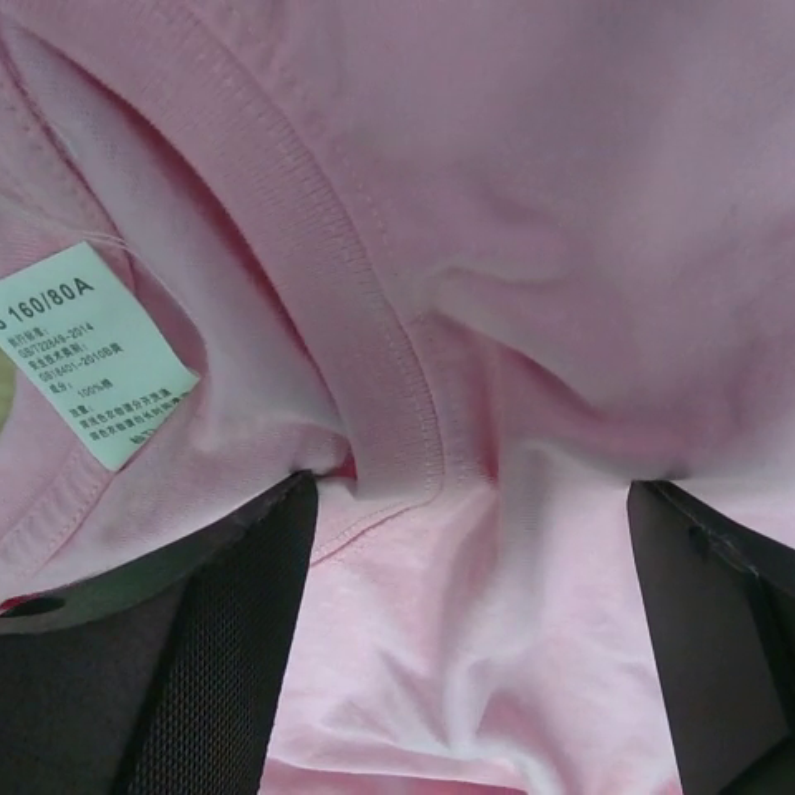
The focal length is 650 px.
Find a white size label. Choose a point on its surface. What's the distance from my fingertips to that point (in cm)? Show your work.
Where the fingertips would meet: pixel (477, 481), depth ≈ 14.9 cm
White size label: pixel (62, 315), depth ≈ 11.7 cm
Forward = object depth - fingertip depth = 11.7 - 14.9 = -3.2 cm
Right of the fingertips ≈ -7.5 cm
Down from the fingertips ≈ -3.4 cm
Distance = √(forward² + right² + down²) = √((-3.2)² + (-7.5)² + (-3.4)²) = 8.8 cm
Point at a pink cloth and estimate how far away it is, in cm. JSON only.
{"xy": [487, 264], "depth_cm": 11.5}
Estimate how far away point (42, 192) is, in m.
0.10
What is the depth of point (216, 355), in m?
0.12
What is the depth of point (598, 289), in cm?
12.0
